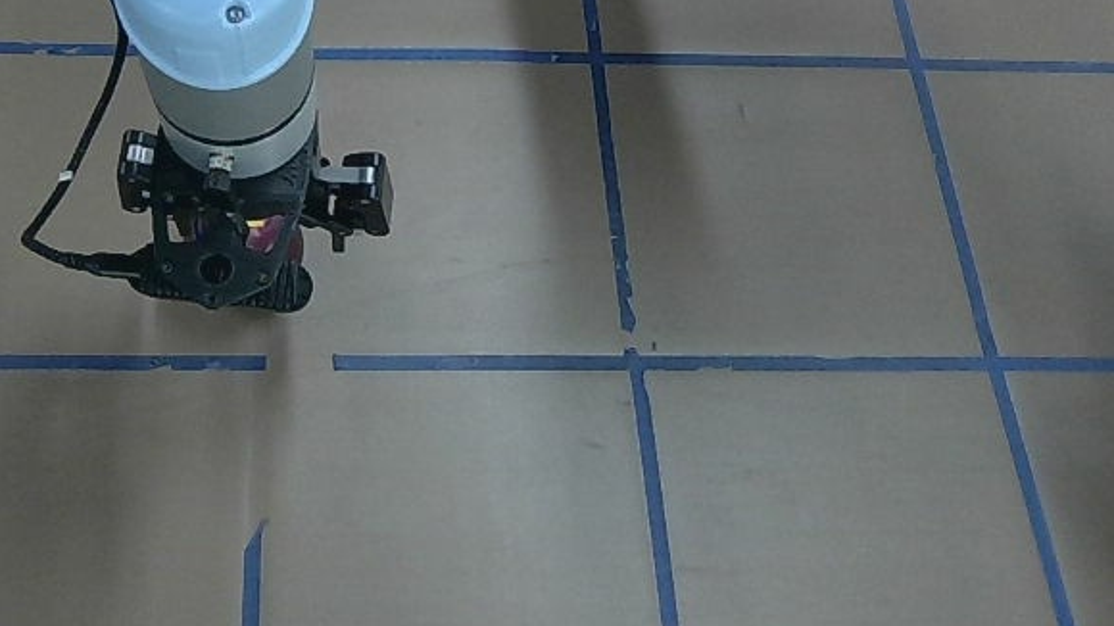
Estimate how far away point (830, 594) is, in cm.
79.8
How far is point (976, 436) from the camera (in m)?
0.85
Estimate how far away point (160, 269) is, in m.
0.63
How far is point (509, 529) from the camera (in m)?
0.81
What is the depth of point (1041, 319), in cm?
89.8
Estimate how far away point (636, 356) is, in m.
0.87
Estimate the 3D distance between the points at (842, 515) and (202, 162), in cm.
47.5
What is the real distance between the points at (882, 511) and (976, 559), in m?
0.06
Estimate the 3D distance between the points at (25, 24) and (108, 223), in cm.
18.0
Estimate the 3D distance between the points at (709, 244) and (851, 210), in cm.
11.2
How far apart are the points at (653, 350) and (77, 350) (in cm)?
37.0
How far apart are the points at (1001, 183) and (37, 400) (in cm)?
67.6
